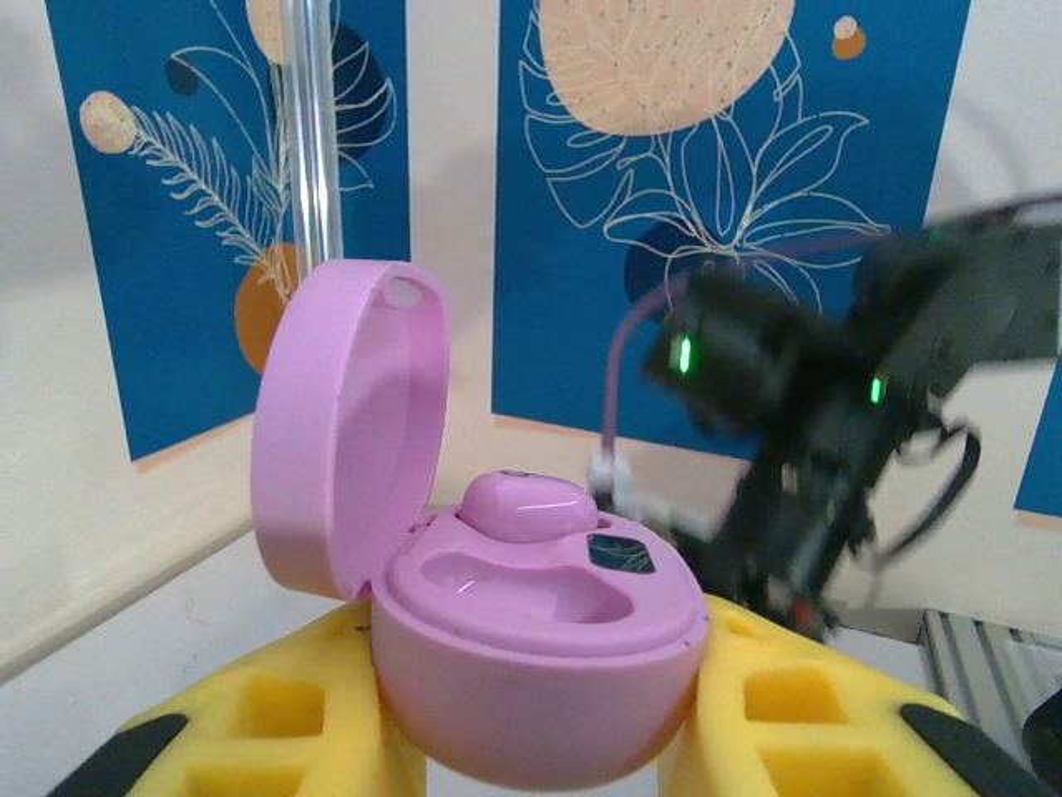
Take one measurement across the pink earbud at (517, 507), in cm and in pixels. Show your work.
Physical size: about 1.9 cm
Edges: (460, 507), (596, 507)
Apparent size = 596 - 460 = 136 px
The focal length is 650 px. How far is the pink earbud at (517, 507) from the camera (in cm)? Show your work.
Depth = focal length * physical size / apparent size = 650 * 1.9 / 136 = 9.1 cm
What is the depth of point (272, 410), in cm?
7.5
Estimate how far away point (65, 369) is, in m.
0.560
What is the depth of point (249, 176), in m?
0.713
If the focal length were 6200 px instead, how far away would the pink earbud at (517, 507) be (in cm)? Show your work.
Depth = focal length * physical size / apparent size = 6200 * 1.9 / 136 = 86.6 cm
